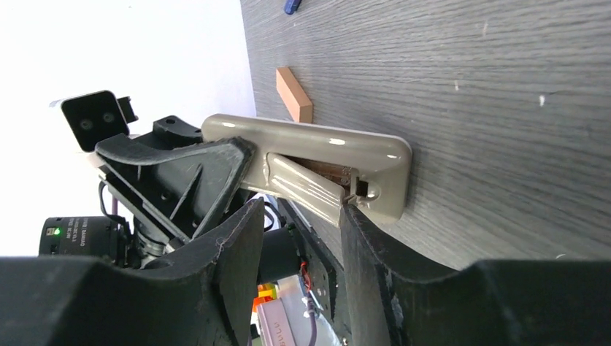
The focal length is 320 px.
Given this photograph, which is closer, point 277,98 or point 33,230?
point 277,98

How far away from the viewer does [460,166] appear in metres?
0.133

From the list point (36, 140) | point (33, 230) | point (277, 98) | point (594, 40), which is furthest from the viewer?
point (33, 230)

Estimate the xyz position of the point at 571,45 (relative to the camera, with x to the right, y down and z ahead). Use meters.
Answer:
(0.073, -0.035, 0.086)

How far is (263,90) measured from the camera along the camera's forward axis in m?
0.479

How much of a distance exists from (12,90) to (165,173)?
48.3cm

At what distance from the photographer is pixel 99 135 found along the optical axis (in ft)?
0.821

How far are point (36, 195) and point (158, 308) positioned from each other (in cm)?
68.5

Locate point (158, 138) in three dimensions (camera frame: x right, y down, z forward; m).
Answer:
(-0.120, -0.028, 0.257)

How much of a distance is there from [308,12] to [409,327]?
0.828 ft

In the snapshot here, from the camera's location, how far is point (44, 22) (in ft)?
1.586

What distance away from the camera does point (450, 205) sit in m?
0.144

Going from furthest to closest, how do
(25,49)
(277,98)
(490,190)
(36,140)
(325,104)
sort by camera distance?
(36,140) > (25,49) > (277,98) > (325,104) > (490,190)

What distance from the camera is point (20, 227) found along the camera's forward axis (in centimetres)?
56.8

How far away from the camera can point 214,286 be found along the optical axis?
0.067m

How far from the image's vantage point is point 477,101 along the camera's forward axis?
0.387 feet

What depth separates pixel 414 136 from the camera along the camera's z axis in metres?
0.159

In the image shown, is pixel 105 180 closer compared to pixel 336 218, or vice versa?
pixel 336 218

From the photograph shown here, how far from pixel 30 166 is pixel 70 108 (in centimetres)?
43.3

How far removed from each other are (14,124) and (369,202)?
622 millimetres

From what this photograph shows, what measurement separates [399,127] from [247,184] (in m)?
0.097

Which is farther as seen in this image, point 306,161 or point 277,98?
point 277,98

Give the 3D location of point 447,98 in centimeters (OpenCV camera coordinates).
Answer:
(6.0, -3.1, 13.2)
